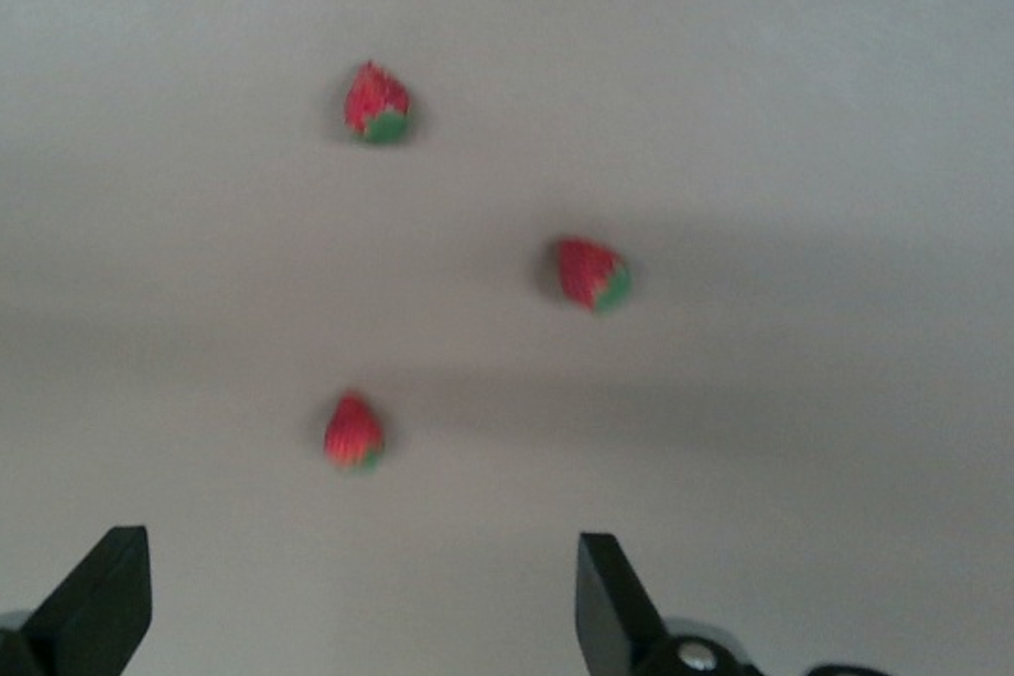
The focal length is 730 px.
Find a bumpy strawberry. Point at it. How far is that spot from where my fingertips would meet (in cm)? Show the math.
Where the fingertips would meet: at (370, 545), depth ≈ 16.4 cm
Bumpy strawberry: at (378, 100), depth ≈ 31.8 cm
Forward = object depth - fingertip depth = 31.8 - 16.4 = 15.4 cm
Right of the fingertips ≈ -0.6 cm
Down from the fingertips ≈ -13.9 cm
Straight-line distance = sqrt(forward^2 + right^2 + down^2) = sqrt(15.4^2 + (-0.6)^2 + (-13.9)^2) = 20.8 cm
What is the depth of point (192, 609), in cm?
41.0
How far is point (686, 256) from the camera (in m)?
0.356
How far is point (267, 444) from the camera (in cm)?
38.4
